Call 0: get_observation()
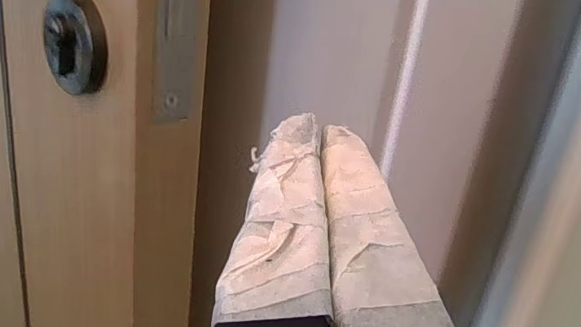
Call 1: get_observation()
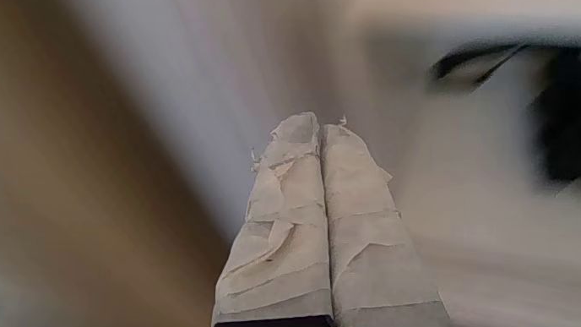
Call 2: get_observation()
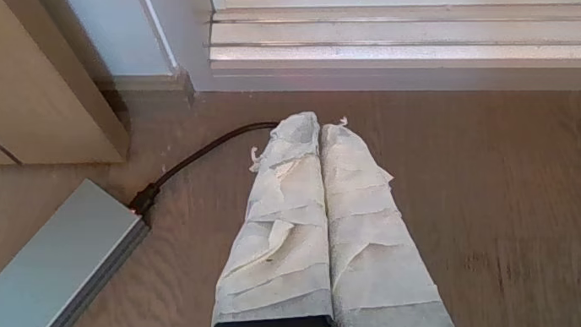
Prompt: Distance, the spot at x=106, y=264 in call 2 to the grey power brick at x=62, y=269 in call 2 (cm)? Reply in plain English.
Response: The direct distance between the spot at x=106, y=264 in call 2 and the grey power brick at x=62, y=269 in call 2 works out to 5.3 centimetres.

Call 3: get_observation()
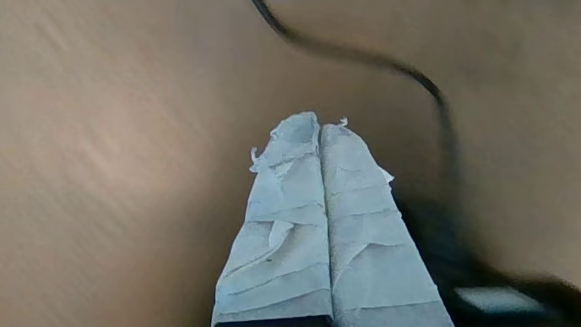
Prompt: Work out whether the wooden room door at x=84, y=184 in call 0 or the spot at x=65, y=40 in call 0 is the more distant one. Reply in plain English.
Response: In terms of distance to the camera, between the wooden room door at x=84, y=184 in call 0 and the spot at x=65, y=40 in call 0 the larger belongs to the wooden room door at x=84, y=184 in call 0.

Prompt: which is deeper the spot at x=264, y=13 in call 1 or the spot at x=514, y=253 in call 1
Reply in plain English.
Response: Comparing the spot at x=264, y=13 in call 1 with the spot at x=514, y=253 in call 1, the object at greater depth is the spot at x=514, y=253 in call 1.

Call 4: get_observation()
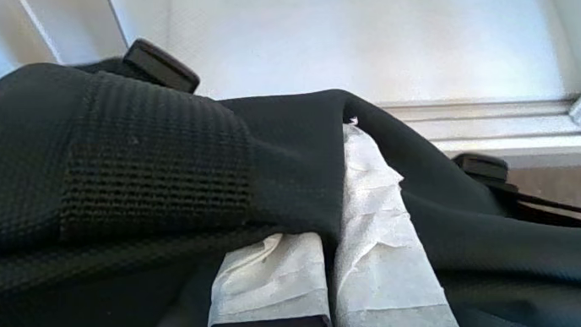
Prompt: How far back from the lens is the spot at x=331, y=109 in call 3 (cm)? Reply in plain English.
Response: The estimated depth of the spot at x=331, y=109 in call 3 from the camera is 62.6 centimetres.

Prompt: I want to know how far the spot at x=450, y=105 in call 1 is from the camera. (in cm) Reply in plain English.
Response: The distance from the camera to the spot at x=450, y=105 in call 1 is 94.9 centimetres.

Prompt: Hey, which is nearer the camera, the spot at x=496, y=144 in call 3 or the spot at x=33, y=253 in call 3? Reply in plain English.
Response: Between the spot at x=496, y=144 in call 3 and the spot at x=33, y=253 in call 3, the one more in the foreground is the spot at x=33, y=253 in call 3.

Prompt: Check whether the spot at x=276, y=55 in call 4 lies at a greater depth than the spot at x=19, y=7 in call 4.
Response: yes

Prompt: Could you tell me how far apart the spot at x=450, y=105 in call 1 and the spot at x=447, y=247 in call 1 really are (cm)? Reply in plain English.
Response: The segment joining the spot at x=450, y=105 in call 1 and the spot at x=447, y=247 in call 1 has a length of 26.3 centimetres.

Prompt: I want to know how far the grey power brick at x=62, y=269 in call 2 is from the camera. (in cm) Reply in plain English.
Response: The estimated depth of the grey power brick at x=62, y=269 in call 2 from the camera is 64.8 centimetres.

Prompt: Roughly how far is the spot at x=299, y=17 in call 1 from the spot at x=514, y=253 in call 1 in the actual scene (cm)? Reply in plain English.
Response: Measured point to point, the spot at x=299, y=17 in call 1 and the spot at x=514, y=253 in call 1 are 52.5 centimetres apart.

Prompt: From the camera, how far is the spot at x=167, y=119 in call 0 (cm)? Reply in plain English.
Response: The camera is separated from the spot at x=167, y=119 in call 0 by 28.5 centimetres.

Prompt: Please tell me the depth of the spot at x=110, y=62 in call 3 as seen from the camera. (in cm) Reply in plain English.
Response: The range from the camera to the spot at x=110, y=62 in call 3 is 53.3 centimetres.

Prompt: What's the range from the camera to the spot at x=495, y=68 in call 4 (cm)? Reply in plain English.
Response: As far as I can tell, the spot at x=495, y=68 in call 4 is 105.4 centimetres from the camera.

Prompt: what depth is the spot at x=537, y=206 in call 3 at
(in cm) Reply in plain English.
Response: The spot at x=537, y=206 in call 3 appears at a camera distance of 79.8 centimetres.

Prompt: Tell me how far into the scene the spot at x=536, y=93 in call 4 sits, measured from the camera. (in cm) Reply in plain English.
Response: The camera sees the spot at x=536, y=93 in call 4 at a depth of 103.3 centimetres.

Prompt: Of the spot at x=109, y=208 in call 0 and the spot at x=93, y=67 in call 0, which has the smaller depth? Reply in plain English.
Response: The spot at x=109, y=208 in call 0 and the spot at x=93, y=67 in call 0 differ in depth, and the closer of them is the spot at x=93, y=67 in call 0.

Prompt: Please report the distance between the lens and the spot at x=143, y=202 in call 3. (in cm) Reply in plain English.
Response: The range from the camera to the spot at x=143, y=202 in call 3 is 62.5 centimetres.

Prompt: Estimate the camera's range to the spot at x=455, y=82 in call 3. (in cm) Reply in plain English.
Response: The camera's distance to the spot at x=455, y=82 in call 3 comes out to 65.2 centimetres.

